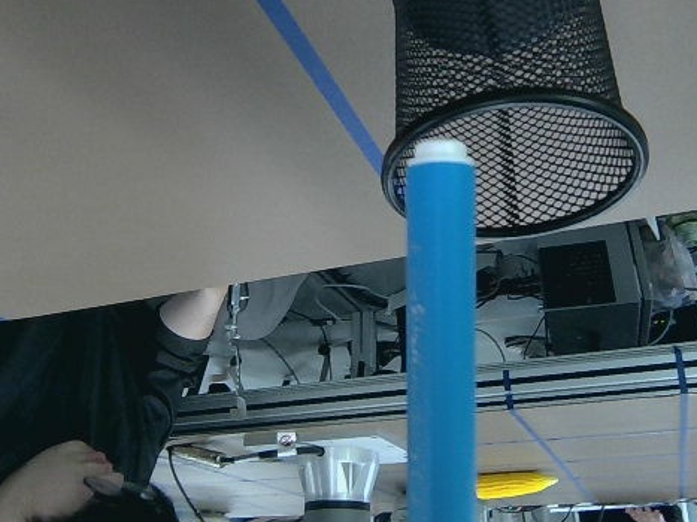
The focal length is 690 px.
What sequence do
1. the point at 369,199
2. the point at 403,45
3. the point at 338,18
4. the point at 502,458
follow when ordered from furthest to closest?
1. the point at 502,458
2. the point at 369,199
3. the point at 338,18
4. the point at 403,45

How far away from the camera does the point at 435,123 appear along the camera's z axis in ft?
0.706

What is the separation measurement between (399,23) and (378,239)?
24.2cm

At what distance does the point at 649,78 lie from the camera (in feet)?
1.096

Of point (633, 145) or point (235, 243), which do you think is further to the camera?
point (235, 243)

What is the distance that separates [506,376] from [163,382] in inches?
22.67

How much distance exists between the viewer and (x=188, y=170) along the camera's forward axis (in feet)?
1.377

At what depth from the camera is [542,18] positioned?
23.2 centimetres

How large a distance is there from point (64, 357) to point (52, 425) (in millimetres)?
106

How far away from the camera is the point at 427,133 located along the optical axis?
221mm

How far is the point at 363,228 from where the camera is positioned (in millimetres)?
479

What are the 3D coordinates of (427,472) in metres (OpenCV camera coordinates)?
(0.016, 0.043, 0.142)

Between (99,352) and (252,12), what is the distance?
90.9cm

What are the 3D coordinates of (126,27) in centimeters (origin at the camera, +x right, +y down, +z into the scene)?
(-10.0, -10.6, 31.3)

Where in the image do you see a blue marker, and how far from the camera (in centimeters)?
(439,363), 14.0 centimeters

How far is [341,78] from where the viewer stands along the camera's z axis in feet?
1.117

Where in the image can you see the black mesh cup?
(502, 5)

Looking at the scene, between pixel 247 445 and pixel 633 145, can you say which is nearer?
pixel 633 145

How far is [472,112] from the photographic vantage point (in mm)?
210
